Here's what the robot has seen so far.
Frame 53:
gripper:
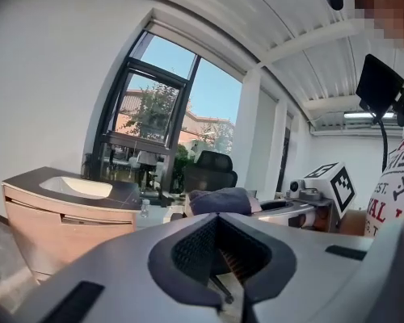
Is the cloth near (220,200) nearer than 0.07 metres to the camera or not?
No
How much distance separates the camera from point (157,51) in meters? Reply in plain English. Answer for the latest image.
The camera is separated from point (157,51) by 1.24 metres.
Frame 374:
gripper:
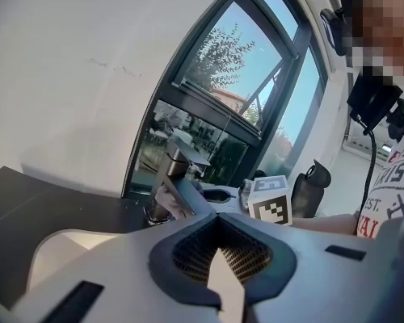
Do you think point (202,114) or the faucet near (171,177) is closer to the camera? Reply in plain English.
Of the faucet near (171,177) and point (202,114), the one nearer the lens is the faucet near (171,177).
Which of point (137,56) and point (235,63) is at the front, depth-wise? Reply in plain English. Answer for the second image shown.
Of the two, point (137,56) and point (235,63), the one nearest the camera is point (137,56).
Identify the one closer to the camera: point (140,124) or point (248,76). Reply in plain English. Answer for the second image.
Comparing how far point (140,124) and point (248,76) are from the camera, the nearer is point (140,124).
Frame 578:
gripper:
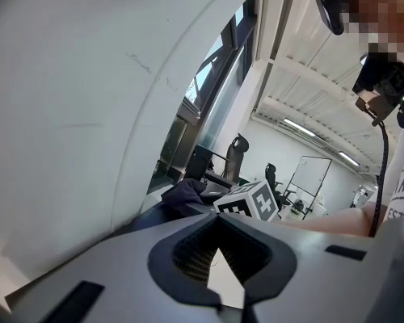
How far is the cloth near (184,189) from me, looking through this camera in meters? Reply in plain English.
The distance from the camera to the cloth near (184,189) is 0.31 metres.
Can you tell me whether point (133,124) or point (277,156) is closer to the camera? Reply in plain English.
Looking at point (133,124) and point (277,156), the camera sits closer to point (133,124).
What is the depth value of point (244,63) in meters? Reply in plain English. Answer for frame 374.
In camera coordinates, point (244,63) has a depth of 0.63 metres.
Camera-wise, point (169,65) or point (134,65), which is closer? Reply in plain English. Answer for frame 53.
In the comparison between point (169,65) and point (134,65), the closer to the camera is point (134,65).
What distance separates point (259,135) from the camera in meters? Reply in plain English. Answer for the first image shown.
The depth of point (259,135) is 2.03 metres.
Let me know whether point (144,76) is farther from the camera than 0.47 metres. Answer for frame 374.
No
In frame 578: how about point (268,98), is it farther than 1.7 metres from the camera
Yes
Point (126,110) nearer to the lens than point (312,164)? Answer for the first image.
Yes
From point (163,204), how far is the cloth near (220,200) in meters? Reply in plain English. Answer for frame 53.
The segment joining point (163,204) and the cloth near (220,200) has a length of 1.39 metres.
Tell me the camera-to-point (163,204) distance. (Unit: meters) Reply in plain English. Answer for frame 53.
Relative to the camera, point (163,204) sits at a depth of 1.38 metres.
